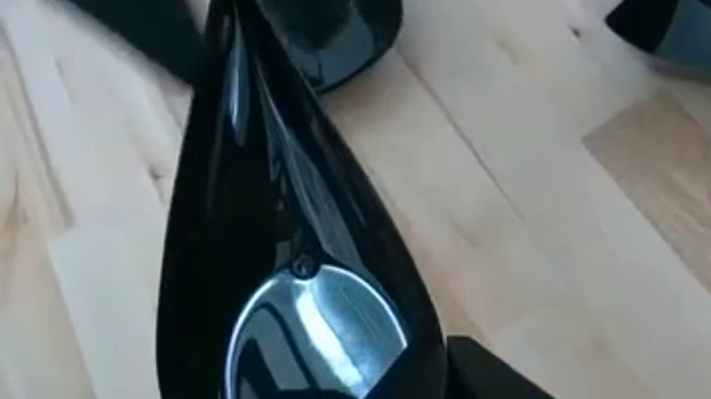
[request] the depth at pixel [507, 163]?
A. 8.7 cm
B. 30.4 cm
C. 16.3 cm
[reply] B. 30.4 cm
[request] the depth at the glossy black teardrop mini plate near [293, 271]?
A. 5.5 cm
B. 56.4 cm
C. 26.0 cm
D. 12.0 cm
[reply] D. 12.0 cm
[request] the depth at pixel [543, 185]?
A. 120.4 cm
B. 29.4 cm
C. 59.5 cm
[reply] B. 29.4 cm
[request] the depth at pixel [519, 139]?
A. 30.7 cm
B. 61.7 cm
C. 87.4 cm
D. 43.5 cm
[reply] A. 30.7 cm
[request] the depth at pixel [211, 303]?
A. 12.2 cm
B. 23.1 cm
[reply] A. 12.2 cm
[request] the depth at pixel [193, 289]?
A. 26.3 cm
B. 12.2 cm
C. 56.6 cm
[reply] B. 12.2 cm
